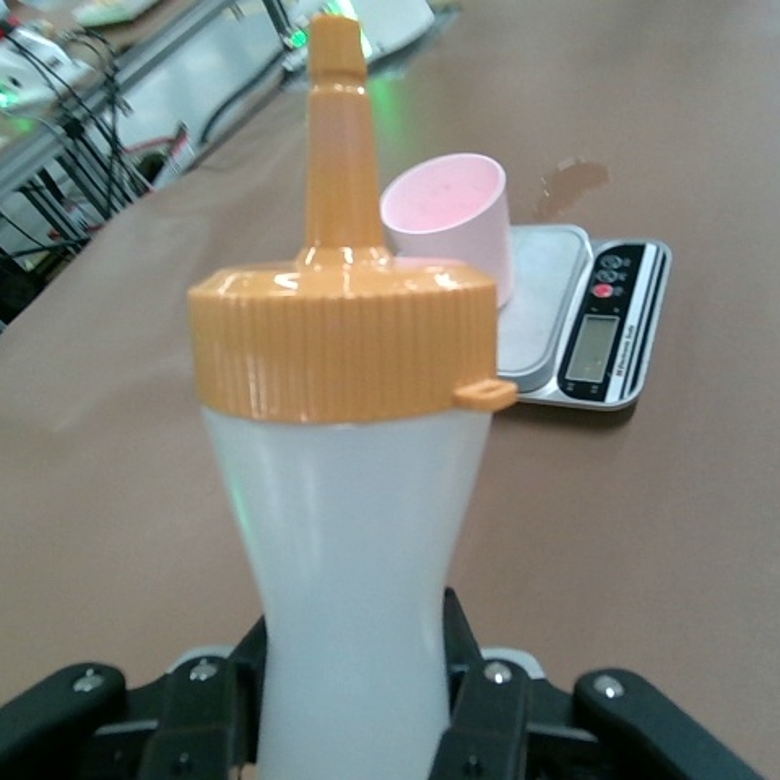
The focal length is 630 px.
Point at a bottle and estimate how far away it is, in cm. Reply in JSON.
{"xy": [350, 389], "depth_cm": 8.5}
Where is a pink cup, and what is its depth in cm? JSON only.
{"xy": [444, 210], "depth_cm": 36.3}
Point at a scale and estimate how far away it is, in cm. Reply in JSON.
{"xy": [580, 312], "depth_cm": 41.3}
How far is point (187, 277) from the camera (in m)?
0.65
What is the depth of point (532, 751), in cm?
10.1
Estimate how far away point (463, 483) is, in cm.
10.1
